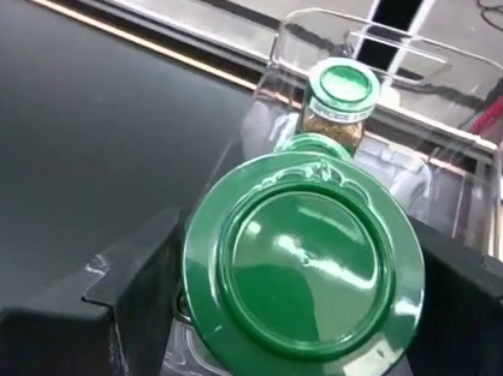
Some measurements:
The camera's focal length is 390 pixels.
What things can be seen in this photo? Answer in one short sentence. There are black gripper fingers, a large round green lid, a small jar with a green top, and a clear plastic bin on a dark surface.
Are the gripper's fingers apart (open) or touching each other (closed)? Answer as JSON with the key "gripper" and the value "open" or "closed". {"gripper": "open"}
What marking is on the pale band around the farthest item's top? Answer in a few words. Printed capital letters
